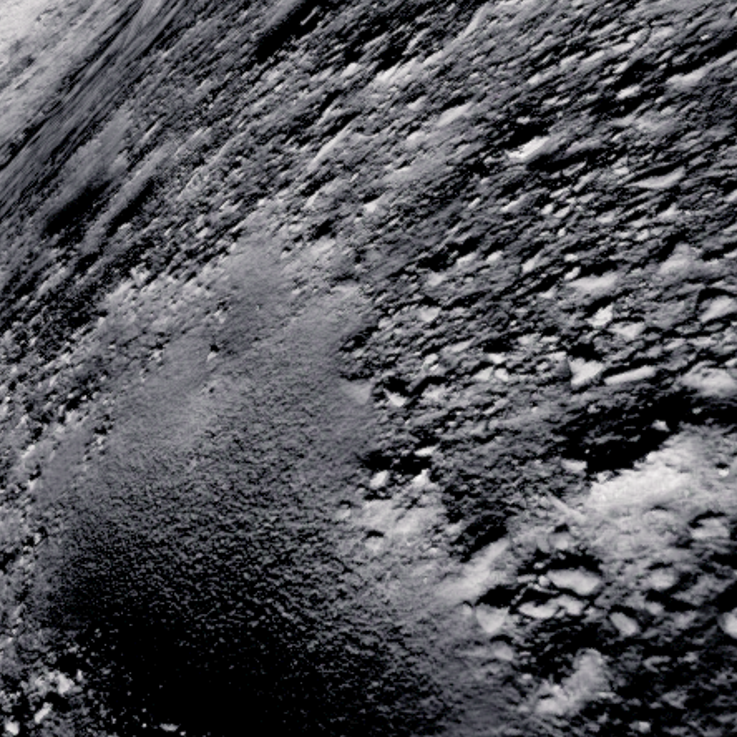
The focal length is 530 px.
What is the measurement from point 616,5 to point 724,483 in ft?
4.02

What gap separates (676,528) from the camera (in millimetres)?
688

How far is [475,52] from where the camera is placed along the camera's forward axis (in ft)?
5.49

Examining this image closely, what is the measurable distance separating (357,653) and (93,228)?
11.6 ft

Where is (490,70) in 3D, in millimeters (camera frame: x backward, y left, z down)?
(-1571, -332, -812)

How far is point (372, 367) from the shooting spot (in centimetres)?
121

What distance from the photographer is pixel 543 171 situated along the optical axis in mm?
1228

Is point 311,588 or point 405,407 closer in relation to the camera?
point 311,588

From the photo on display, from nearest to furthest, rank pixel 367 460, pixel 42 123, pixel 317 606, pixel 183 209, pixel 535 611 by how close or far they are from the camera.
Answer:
1. pixel 535 611
2. pixel 317 606
3. pixel 367 460
4. pixel 183 209
5. pixel 42 123

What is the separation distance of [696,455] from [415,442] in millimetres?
453

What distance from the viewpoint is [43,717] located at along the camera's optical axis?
121 centimetres

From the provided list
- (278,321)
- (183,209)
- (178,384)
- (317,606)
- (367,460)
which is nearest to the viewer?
(317,606)

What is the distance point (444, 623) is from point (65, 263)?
3658 millimetres

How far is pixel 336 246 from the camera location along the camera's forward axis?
62.5 inches

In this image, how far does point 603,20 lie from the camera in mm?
1381

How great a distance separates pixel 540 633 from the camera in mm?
705

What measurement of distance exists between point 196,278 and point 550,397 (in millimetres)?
1587

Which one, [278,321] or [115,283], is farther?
[115,283]

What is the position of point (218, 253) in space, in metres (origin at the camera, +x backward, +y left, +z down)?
(-2.08, 0.59, -0.44)

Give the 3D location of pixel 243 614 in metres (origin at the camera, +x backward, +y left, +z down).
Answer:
(-1.02, 0.25, 0.50)

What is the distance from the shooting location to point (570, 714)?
634mm

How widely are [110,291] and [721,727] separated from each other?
280 cm

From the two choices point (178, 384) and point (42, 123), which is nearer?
point (178, 384)
